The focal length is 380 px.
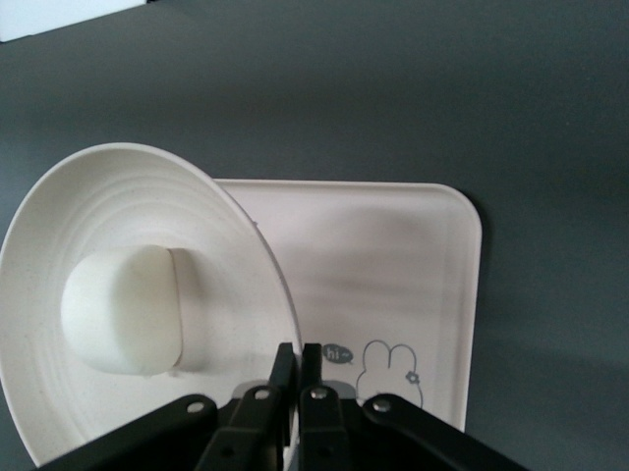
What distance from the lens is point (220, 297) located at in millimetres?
175

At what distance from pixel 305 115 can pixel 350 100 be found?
0.135 feet

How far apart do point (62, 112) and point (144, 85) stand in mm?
146

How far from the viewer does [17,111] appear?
1.664 feet

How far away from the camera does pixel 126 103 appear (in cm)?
41.5

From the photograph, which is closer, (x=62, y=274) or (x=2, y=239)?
(x=62, y=274)

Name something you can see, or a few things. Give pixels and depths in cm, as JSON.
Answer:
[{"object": "plate", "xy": [59, 217], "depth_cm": 17.8}, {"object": "tray", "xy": [393, 266], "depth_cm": 28.7}]

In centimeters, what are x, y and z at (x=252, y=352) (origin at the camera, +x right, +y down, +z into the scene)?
(-2.9, 5.2, 17.1)

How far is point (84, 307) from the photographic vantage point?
0.148 meters

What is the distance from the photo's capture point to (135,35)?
40.6 cm

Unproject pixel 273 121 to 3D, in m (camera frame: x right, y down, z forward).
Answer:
(-0.038, -0.102, 0.333)

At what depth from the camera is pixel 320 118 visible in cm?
31.3

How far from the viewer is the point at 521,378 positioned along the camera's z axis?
0.255m

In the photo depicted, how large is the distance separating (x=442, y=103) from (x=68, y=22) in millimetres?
460

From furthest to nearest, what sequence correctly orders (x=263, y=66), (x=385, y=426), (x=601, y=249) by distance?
(x=263, y=66) > (x=601, y=249) > (x=385, y=426)

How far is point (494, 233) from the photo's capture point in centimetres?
26.0

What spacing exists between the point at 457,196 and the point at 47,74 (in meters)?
0.518

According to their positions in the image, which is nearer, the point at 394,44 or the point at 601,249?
the point at 601,249
